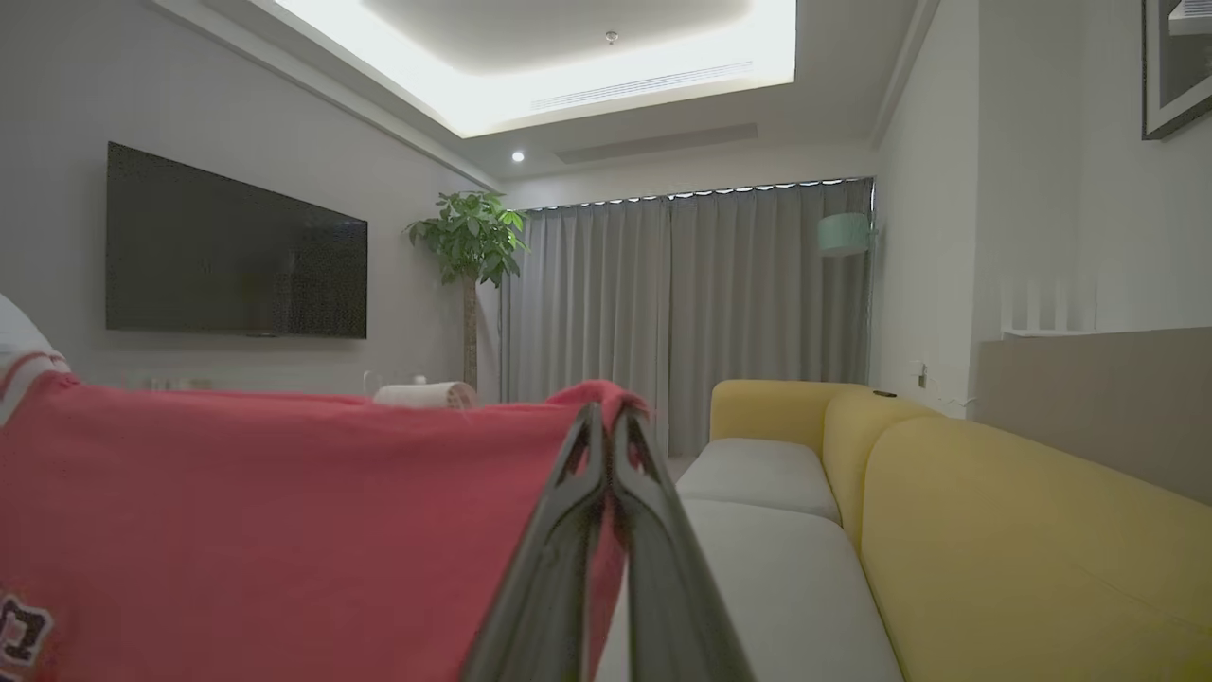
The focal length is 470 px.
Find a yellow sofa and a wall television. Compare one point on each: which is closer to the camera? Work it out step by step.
Yellow sofa: at (993, 520), depth ≈ 57.3 cm
Wall television: at (236, 246), depth ≈ 213.6 cm
Depths: 57.3 < 213.6
Answer: yellow sofa
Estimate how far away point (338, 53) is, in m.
2.417
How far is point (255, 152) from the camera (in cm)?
226.4
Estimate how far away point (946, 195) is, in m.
1.678
